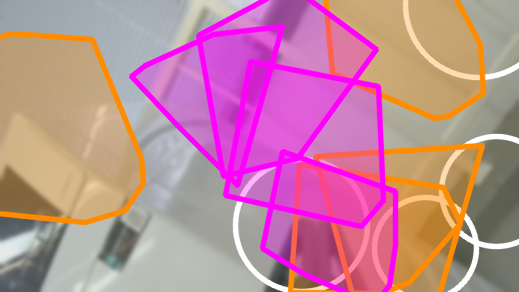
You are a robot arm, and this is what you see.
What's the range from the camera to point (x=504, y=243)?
Approximately 97.0 centimeters.
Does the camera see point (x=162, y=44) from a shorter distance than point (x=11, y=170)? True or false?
False.
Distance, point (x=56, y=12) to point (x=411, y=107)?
Approximately 104.6 centimeters.
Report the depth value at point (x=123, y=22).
Approximately 116.9 centimeters.
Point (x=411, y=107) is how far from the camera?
Approximately 108.0 centimeters.
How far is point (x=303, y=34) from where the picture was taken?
Approximately 109.5 centimeters.
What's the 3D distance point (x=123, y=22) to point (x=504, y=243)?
Approximately 121.9 centimeters.
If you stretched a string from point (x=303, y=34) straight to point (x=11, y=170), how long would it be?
Approximately 86.9 centimeters.
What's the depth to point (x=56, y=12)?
Approximately 118.5 centimeters.
